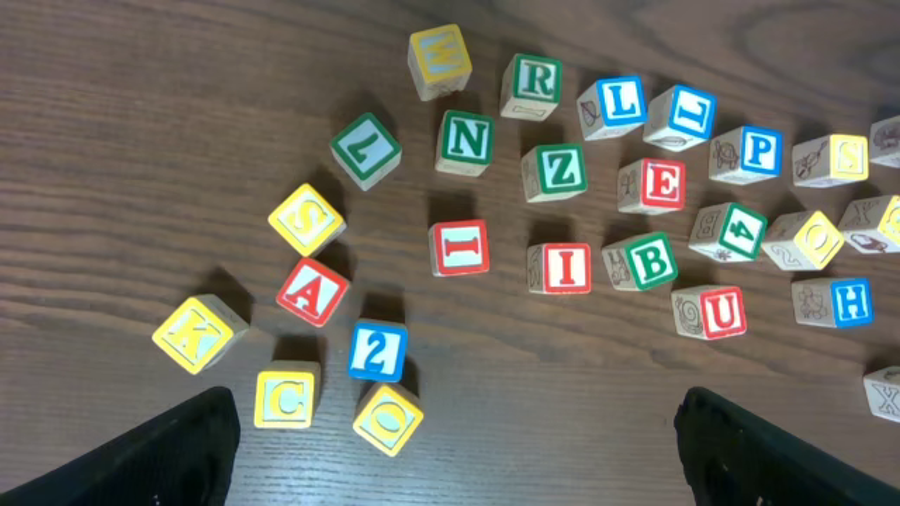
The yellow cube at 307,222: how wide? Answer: About 3.3cm, judging by the image.
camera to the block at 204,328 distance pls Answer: Looks like 23.9cm.
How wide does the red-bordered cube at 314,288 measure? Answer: 3.0cm or so.
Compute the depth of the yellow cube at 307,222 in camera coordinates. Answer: Somewhere near 25.0cm.
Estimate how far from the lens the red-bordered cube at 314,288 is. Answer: Roughly 24.9cm.
